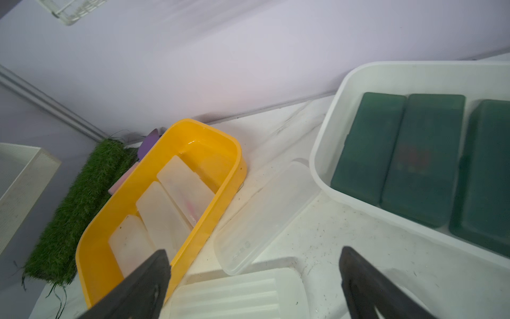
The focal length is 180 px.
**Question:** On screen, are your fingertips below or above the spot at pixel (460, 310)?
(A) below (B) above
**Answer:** (B) above

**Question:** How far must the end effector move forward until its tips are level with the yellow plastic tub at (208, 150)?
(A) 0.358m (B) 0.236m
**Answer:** (A) 0.358m

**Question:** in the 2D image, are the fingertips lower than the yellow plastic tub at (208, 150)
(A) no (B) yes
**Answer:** (B) yes

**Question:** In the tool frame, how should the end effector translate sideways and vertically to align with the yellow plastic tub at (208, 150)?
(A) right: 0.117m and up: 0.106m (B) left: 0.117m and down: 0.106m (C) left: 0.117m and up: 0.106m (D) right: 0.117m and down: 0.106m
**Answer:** (B) left: 0.117m and down: 0.106m

